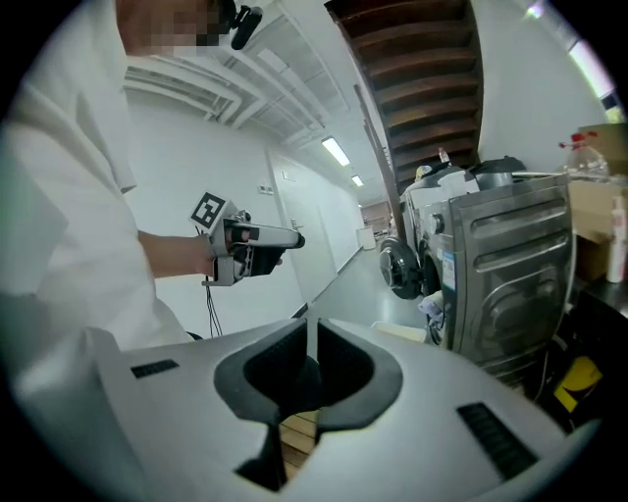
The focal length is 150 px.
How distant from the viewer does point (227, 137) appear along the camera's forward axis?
117.9 centimetres

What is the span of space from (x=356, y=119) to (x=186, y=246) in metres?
2.96

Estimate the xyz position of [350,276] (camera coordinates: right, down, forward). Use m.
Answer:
(0.642, 0.537, 2.587)

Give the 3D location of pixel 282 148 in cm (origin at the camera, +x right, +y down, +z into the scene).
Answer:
(-50.9, -152.4, 200.8)

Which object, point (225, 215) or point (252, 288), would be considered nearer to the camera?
point (225, 215)

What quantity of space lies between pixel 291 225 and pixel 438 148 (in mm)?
2176

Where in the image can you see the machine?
(500, 275)

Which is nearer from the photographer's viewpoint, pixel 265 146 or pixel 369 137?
pixel 265 146

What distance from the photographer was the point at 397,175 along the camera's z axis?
1811 millimetres

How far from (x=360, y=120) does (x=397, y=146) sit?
3.964ft

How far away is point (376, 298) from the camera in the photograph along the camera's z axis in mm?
1591

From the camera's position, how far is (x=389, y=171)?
6.201 ft

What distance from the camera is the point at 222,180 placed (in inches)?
43.60

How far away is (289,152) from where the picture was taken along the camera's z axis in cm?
218.7

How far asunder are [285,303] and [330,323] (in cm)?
151.6

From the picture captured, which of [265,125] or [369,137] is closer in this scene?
[265,125]

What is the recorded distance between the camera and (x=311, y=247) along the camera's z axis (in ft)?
7.12

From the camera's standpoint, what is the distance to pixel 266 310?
4.124 ft
